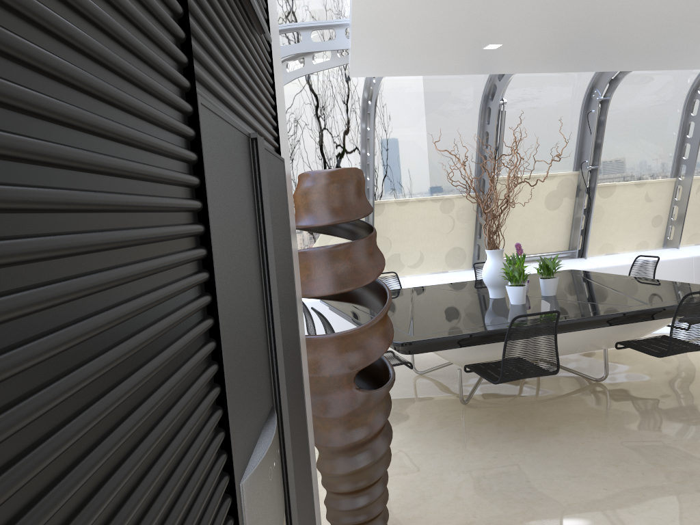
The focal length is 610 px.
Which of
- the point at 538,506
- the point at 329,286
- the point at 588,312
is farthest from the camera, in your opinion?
the point at 588,312

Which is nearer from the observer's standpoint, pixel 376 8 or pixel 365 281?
pixel 365 281

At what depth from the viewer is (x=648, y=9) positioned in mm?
4363

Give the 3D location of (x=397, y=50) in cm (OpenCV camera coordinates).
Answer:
(39, -173, 493)

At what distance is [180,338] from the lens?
2.17ft

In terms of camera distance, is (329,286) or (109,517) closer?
(109,517)

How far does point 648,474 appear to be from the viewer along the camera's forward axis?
3472 millimetres

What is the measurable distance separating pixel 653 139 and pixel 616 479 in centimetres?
631

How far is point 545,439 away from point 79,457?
4.11m

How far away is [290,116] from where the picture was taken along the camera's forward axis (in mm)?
6930

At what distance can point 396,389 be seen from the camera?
18.0 feet

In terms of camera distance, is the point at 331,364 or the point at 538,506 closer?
the point at 331,364

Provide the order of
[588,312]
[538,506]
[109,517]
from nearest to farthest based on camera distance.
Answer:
[109,517] < [538,506] < [588,312]

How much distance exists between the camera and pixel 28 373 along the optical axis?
36 centimetres

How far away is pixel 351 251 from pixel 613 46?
13.2 ft

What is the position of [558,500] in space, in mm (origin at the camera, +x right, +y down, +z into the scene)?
(1117, 1278, 3252)

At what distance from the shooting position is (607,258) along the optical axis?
27.6 feet

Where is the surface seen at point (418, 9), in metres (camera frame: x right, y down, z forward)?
(0.45, -1.65, 3.94)

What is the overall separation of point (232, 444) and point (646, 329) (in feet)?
15.8

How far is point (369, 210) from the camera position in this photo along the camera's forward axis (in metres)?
2.78

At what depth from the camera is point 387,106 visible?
7176mm

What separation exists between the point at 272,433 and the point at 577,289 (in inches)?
196

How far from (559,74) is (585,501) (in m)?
5.68
